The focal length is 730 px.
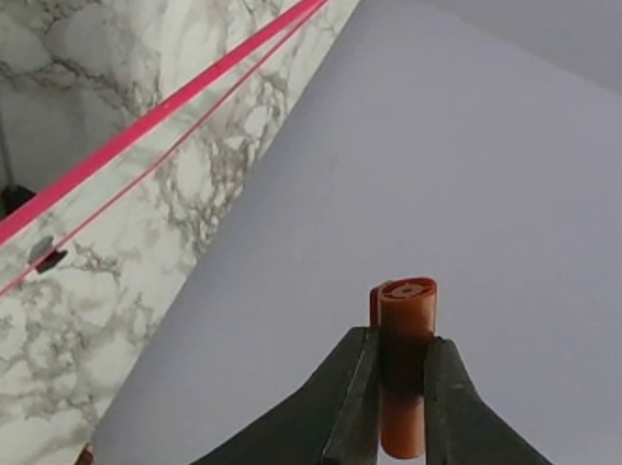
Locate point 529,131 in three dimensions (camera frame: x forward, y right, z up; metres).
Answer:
(0.930, 0.285, 0.132)

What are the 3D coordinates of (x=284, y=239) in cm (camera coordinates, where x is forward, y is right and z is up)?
(93.2, -3.0, -1.0)

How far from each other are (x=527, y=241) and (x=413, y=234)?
0.470ft

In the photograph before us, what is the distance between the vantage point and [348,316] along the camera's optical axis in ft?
2.940

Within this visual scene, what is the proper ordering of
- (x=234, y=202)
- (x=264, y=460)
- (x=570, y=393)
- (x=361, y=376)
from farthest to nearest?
(x=234, y=202), (x=570, y=393), (x=361, y=376), (x=264, y=460)

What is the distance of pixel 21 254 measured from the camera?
597 mm

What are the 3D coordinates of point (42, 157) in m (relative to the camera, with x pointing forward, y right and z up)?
(0.563, -0.191, 0.053)

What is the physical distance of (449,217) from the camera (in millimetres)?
913

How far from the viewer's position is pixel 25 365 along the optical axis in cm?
67.3

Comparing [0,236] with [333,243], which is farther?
[333,243]

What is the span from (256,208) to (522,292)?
34.9 centimetres

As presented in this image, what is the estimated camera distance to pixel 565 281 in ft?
2.846

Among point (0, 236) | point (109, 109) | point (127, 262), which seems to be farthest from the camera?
point (127, 262)

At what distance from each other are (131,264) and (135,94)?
7.79 inches

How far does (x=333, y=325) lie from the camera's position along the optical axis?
2.939ft

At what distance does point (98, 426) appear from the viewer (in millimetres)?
898

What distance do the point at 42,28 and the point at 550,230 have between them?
620mm

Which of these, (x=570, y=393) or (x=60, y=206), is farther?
(x=570, y=393)

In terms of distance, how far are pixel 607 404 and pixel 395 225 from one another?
0.339 m

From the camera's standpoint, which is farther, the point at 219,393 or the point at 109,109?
the point at 219,393

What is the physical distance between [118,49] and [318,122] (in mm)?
417

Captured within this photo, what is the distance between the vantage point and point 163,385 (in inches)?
35.57

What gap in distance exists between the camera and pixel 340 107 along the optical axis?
0.974 m
